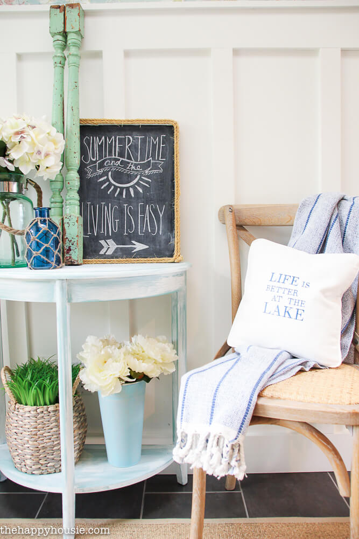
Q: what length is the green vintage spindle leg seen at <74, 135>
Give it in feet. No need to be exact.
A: 3
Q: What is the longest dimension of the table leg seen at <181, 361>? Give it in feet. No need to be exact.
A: 2
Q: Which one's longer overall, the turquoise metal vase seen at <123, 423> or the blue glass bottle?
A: turquoise metal vase
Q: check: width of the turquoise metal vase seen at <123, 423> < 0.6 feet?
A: yep
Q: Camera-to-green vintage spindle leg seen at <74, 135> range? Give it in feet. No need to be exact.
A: 6
